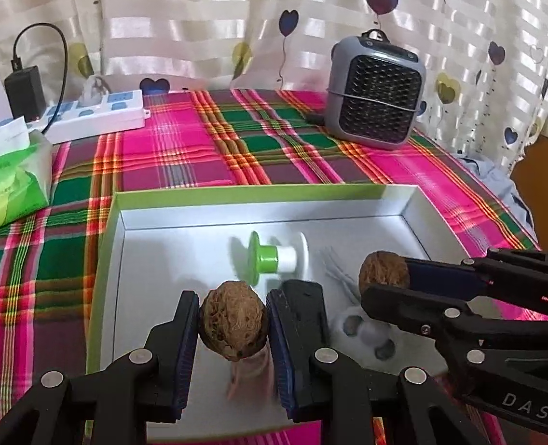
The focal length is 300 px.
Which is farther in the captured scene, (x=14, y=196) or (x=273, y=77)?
(x=273, y=77)

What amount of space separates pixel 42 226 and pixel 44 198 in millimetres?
22

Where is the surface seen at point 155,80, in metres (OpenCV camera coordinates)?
(-0.168, -0.211, 0.374)

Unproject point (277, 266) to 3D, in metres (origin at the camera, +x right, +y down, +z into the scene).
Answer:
(0.002, 0.025, 0.169)

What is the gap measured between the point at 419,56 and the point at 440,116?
0.191 metres

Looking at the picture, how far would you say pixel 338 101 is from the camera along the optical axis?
31.6cm

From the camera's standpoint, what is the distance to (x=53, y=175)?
226 mm

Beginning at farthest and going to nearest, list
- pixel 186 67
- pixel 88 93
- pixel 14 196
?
pixel 186 67
pixel 88 93
pixel 14 196

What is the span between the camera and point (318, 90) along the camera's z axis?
1.607ft

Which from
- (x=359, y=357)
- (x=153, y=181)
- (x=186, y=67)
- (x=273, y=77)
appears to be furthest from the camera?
(x=273, y=77)

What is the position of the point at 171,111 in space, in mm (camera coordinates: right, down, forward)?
(-130, -146, 352)

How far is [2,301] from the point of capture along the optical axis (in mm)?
129

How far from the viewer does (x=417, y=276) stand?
0.486ft

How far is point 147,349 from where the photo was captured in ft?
0.258

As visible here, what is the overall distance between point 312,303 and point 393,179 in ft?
0.694

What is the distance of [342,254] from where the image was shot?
8.33 inches

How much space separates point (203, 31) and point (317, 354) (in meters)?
0.417

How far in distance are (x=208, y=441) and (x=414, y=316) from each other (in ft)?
0.360

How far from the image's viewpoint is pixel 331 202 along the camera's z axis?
0.730 ft

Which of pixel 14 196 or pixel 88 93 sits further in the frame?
pixel 88 93

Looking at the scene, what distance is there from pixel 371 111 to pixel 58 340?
36.2 centimetres

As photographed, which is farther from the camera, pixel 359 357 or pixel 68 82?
pixel 68 82

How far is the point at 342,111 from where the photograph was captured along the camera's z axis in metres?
0.322
